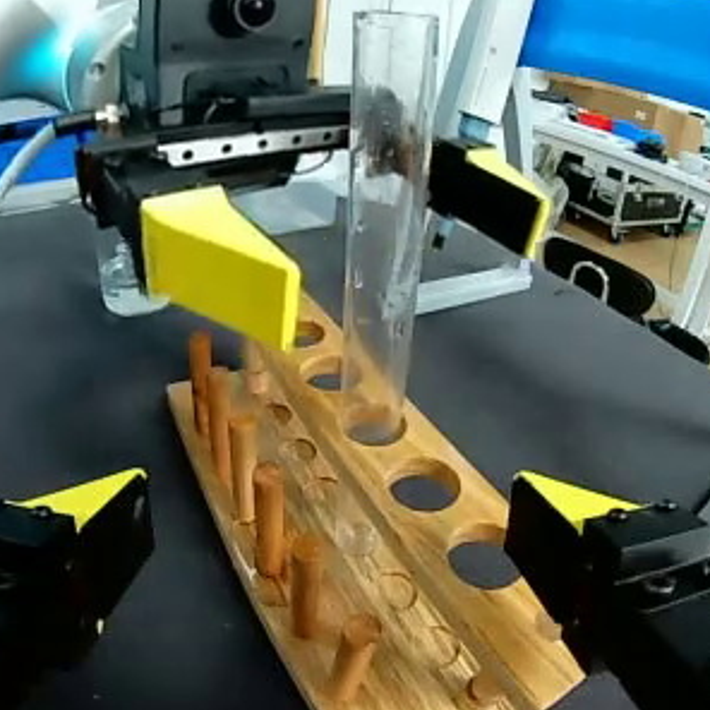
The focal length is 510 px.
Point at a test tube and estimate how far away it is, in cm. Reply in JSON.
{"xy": [396, 41], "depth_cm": 10.3}
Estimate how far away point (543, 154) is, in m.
3.055
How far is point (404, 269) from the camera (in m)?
0.129
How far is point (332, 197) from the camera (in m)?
0.553
